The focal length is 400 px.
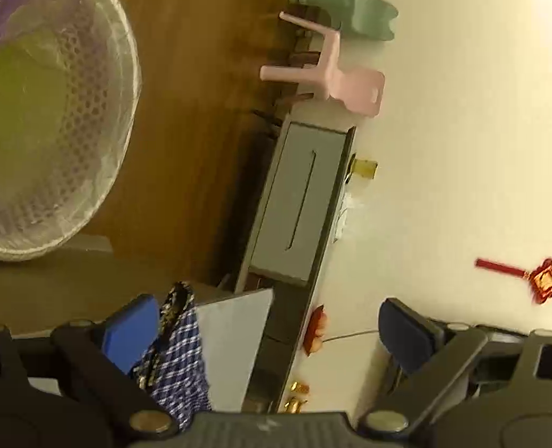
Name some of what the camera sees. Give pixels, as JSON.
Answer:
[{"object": "lined bin", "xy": [17, 107]}]

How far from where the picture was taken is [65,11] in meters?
0.29

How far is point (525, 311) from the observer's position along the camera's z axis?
1.55 m

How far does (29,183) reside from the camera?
0.38 m

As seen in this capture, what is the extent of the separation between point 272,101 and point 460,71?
94.5 centimetres

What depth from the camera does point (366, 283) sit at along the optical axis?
171.0 centimetres

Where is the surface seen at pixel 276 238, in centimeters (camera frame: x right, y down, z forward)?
(0.1, 5.5, 148.9)

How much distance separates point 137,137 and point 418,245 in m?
1.26

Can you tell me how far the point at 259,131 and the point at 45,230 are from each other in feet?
4.60

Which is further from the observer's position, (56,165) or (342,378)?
(342,378)

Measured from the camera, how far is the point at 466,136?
1.68 m

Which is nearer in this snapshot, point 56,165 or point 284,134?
point 56,165

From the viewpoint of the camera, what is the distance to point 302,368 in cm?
172.6

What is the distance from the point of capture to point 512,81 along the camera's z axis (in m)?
1.65

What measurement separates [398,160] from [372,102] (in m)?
0.29

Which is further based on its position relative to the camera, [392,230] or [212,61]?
[392,230]

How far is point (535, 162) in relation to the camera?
160.3cm

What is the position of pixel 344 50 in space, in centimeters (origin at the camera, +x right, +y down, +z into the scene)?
(34.4, -86.2, 183.1)
